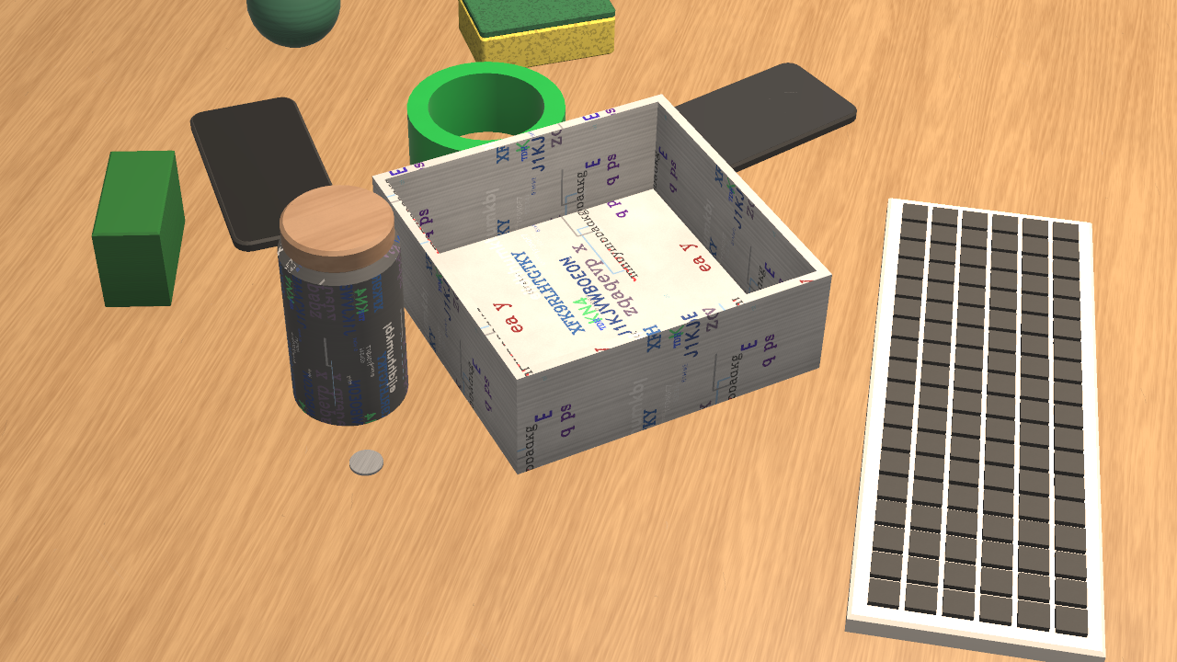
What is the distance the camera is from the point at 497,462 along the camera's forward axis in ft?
3.503

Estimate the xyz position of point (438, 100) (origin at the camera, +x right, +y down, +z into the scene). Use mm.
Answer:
(-100, -153, 1264)

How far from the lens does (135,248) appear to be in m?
1.129

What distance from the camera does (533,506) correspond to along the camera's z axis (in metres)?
1.044

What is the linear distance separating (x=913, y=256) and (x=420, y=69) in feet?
1.284

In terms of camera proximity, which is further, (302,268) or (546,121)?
(546,121)

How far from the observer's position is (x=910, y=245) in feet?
3.915

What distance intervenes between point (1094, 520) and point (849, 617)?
155 mm

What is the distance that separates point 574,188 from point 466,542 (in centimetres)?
29.0

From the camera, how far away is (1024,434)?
1.069 meters

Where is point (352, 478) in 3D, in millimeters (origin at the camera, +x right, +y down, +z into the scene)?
(-131, 82, 1056)

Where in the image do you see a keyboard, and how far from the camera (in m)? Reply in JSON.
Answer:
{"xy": [982, 439], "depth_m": 1.070}

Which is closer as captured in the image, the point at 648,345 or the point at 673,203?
the point at 648,345

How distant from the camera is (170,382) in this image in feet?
3.647

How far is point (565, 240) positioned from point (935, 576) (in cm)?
34.9

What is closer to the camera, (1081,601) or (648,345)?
(1081,601)

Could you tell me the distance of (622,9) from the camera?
1.424 meters

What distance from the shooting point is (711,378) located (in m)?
1.090
